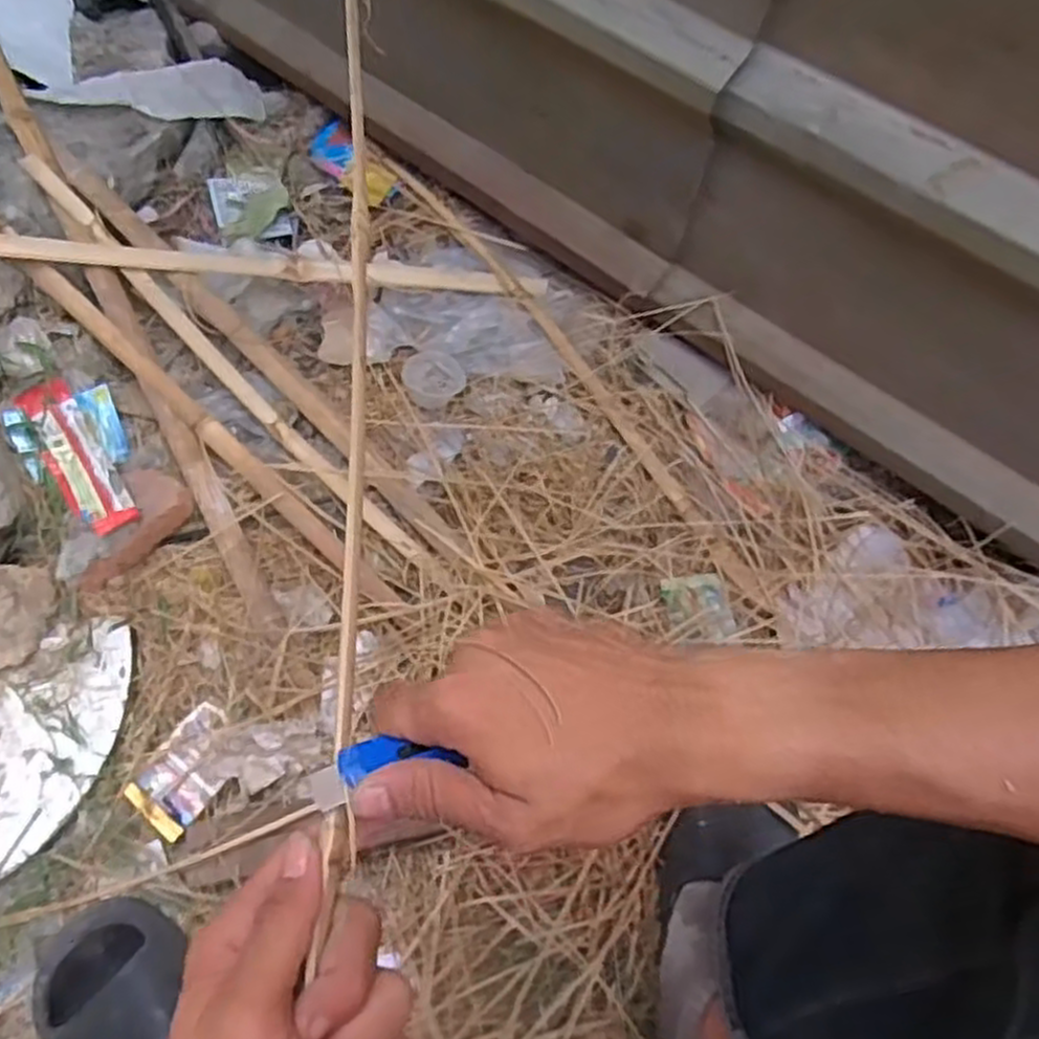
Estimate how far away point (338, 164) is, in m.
1.049
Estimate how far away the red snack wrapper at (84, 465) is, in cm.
83.5
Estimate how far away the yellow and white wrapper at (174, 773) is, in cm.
74.9
